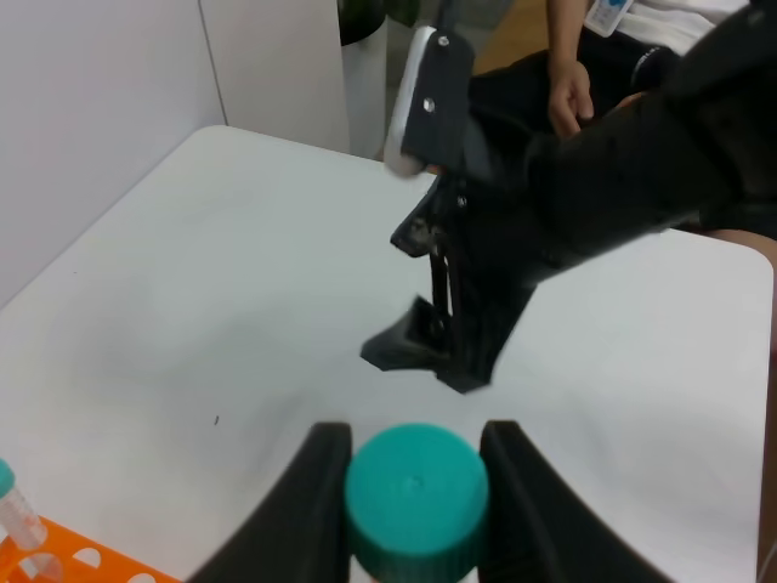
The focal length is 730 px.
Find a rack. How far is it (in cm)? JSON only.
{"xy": [49, 560], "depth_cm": 39.1}
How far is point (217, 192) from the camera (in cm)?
70.2
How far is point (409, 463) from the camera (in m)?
0.100
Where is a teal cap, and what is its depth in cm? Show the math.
Location: (415, 496)
Edge pixels: (345, 502), (488, 502)
Span in pixels = 488 − 345 = 143 px
Actual span ≈ 1.9 cm
Distance = focal length × actual span ÷ span in pixels = 730 × 1.9 ÷ 143 = 9.7 cm
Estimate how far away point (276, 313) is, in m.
0.589
